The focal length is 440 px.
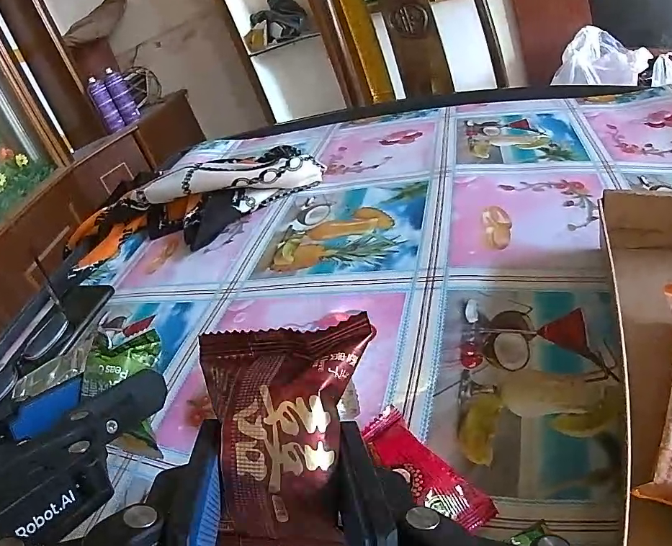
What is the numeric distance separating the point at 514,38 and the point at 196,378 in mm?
1543

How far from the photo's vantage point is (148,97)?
61.32 inches

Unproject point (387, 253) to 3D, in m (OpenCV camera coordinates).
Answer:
(0.036, -0.013, 0.307)

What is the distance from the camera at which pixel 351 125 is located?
0.544 m

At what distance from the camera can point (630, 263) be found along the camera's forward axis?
0.229 m

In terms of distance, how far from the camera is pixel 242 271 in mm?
344

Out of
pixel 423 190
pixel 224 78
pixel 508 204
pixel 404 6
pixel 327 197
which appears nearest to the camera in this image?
pixel 508 204

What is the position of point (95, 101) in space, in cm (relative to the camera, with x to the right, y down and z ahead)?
(-80.2, -61.7, 128.7)

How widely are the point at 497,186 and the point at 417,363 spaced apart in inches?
7.43

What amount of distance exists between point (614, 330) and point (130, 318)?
349 millimetres

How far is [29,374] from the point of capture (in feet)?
0.900

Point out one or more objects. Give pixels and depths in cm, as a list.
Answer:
- dark red packet [281,418]: 10.4 cm
- bright red packet [429,480]: 15.4 cm
- open cardboard box [648,348]: 18.3 cm

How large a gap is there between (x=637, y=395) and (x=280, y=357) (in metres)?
0.170

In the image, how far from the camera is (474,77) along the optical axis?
1.413 m

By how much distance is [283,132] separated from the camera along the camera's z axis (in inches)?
23.49

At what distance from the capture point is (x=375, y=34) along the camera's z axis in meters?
1.321

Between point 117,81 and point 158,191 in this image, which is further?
point 117,81

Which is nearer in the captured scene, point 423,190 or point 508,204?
point 508,204
